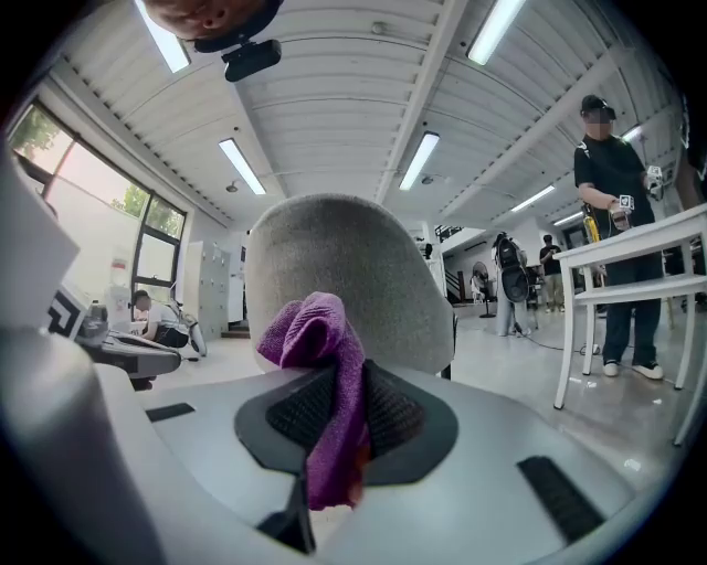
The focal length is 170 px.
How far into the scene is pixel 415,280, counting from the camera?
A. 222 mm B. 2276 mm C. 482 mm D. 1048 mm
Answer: A. 222 mm
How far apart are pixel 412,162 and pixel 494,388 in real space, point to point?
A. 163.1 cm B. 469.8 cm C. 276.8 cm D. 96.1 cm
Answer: C. 276.8 cm
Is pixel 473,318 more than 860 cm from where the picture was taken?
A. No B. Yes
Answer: A. No
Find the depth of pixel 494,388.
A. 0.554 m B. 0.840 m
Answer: B. 0.840 m
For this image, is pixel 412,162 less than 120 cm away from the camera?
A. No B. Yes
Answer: A. No
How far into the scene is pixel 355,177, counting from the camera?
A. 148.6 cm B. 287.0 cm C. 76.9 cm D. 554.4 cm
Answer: B. 287.0 cm
